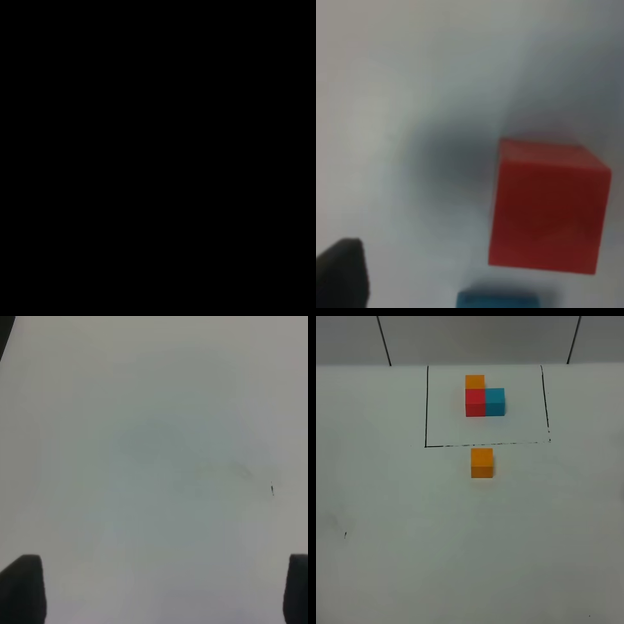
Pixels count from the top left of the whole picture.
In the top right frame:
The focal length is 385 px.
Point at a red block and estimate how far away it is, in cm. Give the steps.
Pixel: (549, 205)
Edges: (495, 201), (604, 212)
Apparent span = √((604 − 495)² + (212 − 201)²) = 110 px
Actual span ≈ 3.6 cm
Distance = focal length × actual span ÷ apparent span = 385 × 3.6 ÷ 110 = 12.6 cm
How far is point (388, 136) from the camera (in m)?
0.16
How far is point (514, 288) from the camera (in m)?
0.17
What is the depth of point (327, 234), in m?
0.17
